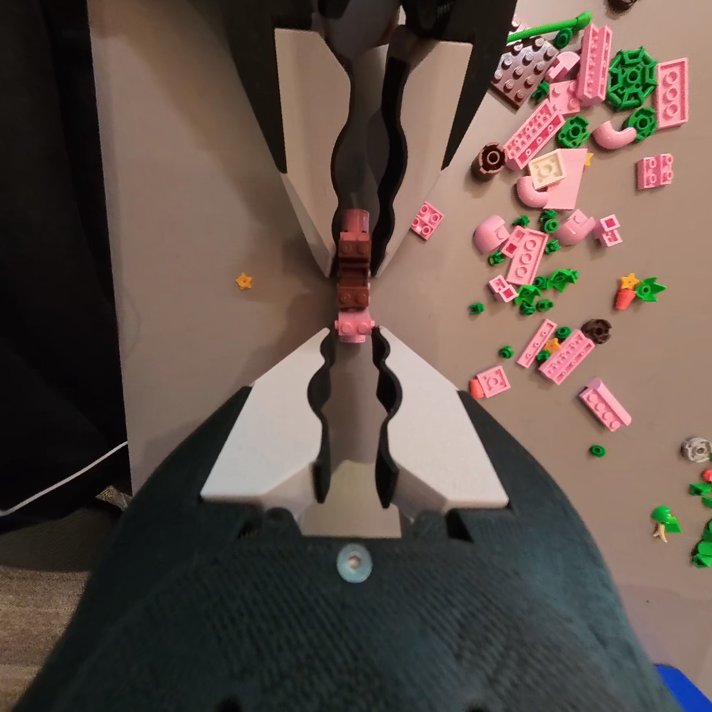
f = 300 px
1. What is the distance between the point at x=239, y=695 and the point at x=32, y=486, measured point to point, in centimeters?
about 22.6 centimeters
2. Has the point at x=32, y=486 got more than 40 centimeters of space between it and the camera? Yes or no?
no
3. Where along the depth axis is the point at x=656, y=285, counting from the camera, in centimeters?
about 17.7 centimeters
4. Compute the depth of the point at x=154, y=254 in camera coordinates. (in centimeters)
about 18.5 centimeters
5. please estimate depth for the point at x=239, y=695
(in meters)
about 0.037 meters
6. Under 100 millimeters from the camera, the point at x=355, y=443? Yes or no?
no
